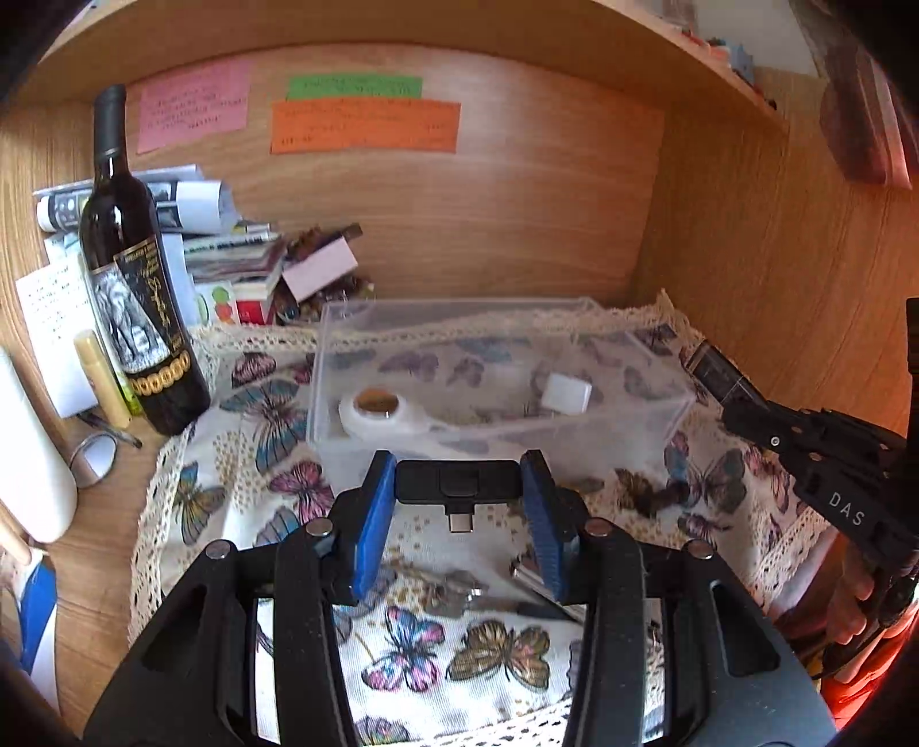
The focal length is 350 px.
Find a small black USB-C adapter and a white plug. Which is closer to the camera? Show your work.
Small black USB-C adapter: at (458, 486), depth ≈ 11.2 cm
White plug: at (566, 394), depth ≈ 26.5 cm
Depths: 11.2 < 26.5
Closer to the camera: small black USB-C adapter
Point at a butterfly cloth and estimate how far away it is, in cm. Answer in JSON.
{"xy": [413, 636], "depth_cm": 14.4}
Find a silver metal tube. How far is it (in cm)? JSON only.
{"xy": [524, 572], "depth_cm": 17.6}
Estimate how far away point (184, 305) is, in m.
0.232
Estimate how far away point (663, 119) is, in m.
0.362
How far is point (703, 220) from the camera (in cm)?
35.9
